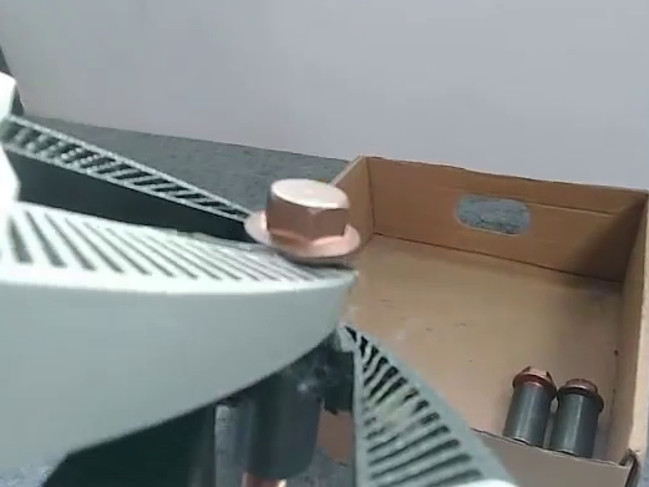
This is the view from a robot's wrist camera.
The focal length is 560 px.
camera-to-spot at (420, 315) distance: 35.1 cm
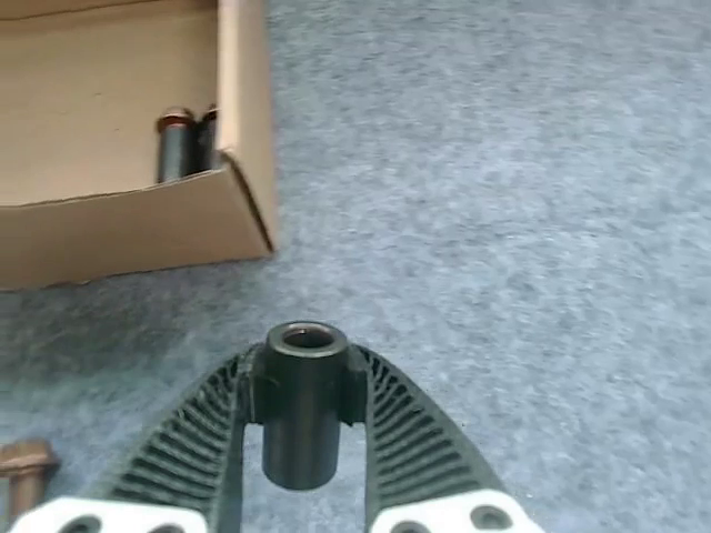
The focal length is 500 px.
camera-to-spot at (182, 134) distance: 22.4 cm
